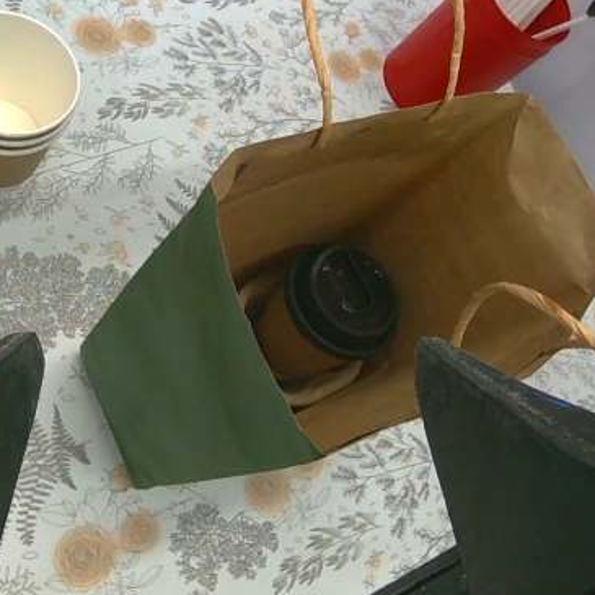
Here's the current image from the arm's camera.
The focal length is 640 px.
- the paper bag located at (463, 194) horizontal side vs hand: right
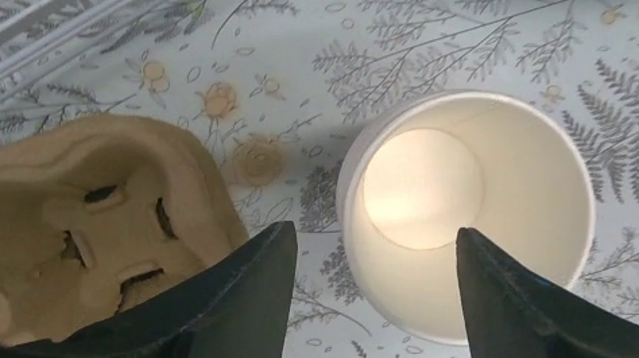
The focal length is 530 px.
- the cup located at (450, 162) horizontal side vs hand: right
